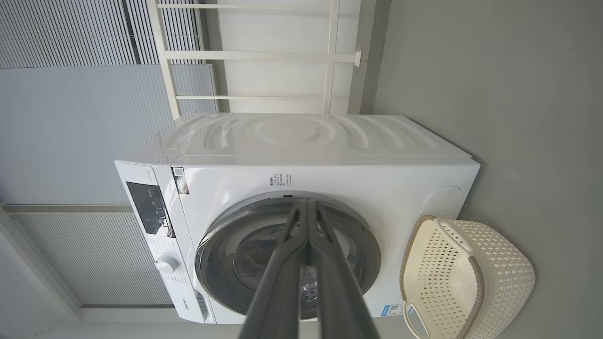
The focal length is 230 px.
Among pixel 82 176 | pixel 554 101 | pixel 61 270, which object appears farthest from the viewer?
pixel 61 270

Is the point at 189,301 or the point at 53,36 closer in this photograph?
the point at 189,301

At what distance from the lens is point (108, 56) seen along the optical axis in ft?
3.769

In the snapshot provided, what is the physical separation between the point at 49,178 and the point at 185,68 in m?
1.167

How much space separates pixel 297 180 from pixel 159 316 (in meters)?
2.293

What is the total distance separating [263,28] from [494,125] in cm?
103.7

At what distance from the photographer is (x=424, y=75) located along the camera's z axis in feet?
2.455

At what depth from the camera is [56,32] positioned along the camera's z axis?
1058mm

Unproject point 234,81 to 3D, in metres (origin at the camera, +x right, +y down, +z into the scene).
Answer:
(-0.346, -0.455, 1.217)

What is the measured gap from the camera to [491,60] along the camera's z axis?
486 millimetres

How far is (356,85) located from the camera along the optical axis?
1.223 metres

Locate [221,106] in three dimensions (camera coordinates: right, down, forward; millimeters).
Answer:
(-432, -334, 1268)

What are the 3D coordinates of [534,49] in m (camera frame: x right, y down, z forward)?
(0.416, -0.211, 0.390)

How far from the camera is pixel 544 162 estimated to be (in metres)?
0.385

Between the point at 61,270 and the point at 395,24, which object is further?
the point at 61,270

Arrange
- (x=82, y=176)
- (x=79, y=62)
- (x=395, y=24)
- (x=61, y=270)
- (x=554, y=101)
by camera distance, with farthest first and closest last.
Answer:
1. (x=61, y=270)
2. (x=82, y=176)
3. (x=79, y=62)
4. (x=395, y=24)
5. (x=554, y=101)

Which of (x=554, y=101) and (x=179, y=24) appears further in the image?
(x=179, y=24)

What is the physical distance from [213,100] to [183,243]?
0.912 meters

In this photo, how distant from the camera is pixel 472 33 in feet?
1.753

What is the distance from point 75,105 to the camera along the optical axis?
48.40 inches

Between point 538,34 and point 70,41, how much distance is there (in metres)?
1.767

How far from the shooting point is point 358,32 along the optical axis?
1156mm

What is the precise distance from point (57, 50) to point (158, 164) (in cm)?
129.2
